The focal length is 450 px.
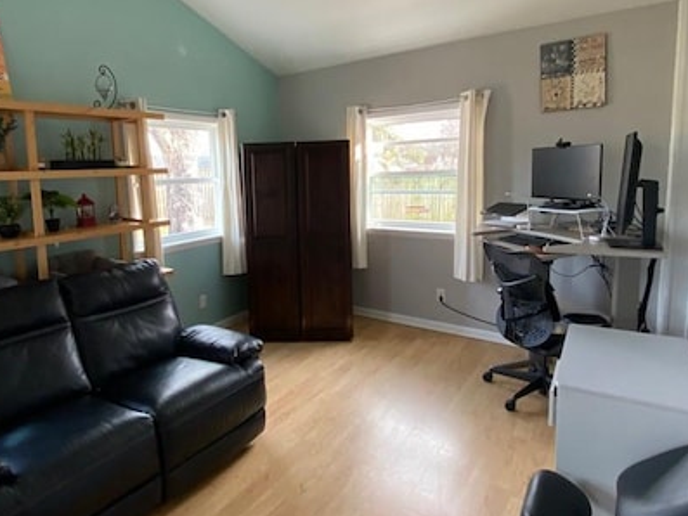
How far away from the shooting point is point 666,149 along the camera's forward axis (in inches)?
124

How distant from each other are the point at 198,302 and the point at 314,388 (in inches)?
54.0

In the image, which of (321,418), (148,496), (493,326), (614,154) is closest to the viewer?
(148,496)

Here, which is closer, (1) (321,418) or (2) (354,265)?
(1) (321,418)

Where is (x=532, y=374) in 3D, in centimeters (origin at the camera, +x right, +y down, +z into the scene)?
(113, 70, 310)

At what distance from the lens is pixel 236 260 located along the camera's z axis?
4002 mm

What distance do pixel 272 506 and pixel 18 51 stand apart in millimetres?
2849

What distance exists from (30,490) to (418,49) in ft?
12.4

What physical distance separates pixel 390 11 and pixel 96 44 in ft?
6.88

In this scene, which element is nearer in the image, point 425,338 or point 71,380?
point 71,380

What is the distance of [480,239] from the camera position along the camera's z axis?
12.3ft

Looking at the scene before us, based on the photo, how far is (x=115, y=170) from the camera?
262 centimetres

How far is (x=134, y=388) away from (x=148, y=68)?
234 cm

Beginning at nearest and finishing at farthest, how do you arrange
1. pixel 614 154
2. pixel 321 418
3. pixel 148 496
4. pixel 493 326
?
pixel 148 496, pixel 321 418, pixel 614 154, pixel 493 326

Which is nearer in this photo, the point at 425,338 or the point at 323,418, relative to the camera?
the point at 323,418

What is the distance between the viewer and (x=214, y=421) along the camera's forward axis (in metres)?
2.14

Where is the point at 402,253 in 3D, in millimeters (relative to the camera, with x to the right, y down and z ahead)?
(483, -62, 4186)

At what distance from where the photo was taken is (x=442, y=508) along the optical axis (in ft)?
7.02

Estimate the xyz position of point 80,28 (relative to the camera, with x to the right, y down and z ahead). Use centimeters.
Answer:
(-175, -152, 267)

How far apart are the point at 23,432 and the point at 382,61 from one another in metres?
3.64

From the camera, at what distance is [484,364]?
352cm

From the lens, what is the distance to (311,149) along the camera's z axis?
363cm

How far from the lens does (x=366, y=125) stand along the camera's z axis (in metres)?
4.06
